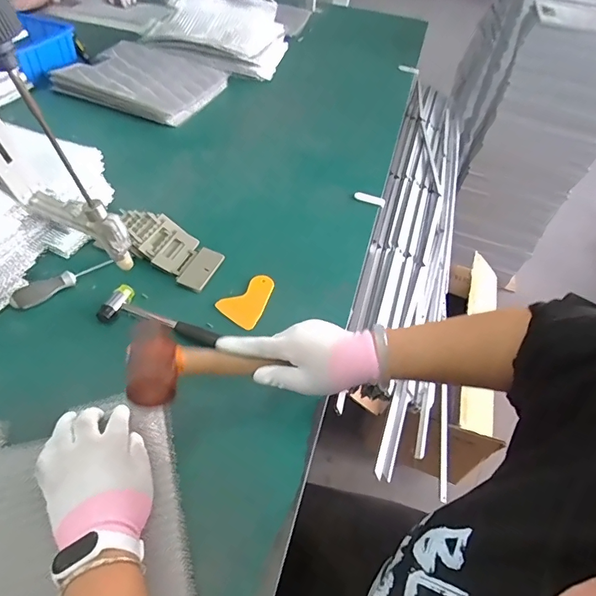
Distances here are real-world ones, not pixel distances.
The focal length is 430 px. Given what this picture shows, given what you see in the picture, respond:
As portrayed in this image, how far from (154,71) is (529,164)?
1146mm

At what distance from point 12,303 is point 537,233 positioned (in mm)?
1651

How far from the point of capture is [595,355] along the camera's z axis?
0.301m

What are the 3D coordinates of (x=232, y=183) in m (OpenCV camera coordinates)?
(-0.132, -0.229, 0.861)

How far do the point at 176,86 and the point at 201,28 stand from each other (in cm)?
30.3

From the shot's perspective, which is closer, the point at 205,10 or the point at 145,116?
the point at 145,116

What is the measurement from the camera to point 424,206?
1.068 meters

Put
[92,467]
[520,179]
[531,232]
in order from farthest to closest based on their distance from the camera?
[531,232]
[520,179]
[92,467]

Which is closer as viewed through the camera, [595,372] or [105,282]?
[595,372]

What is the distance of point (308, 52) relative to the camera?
137.1 centimetres

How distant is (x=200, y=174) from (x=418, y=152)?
25.68 inches

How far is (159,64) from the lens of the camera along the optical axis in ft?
3.524

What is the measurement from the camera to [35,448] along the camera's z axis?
475 mm

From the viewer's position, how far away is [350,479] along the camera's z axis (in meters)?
1.235

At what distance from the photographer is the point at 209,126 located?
0.973m

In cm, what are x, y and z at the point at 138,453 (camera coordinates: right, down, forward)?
(-17.2, 16.8, 46.7)

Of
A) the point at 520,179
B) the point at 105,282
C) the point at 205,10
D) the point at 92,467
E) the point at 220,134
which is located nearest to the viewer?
the point at 92,467

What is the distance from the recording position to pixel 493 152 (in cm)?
140.3

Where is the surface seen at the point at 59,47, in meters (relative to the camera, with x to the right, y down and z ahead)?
(-0.592, -0.622, 1.070)

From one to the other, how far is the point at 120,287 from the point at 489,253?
1.425 m

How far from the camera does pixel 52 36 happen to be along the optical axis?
3.500 ft

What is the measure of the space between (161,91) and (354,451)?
3.412 feet

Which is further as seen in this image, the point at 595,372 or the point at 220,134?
the point at 220,134
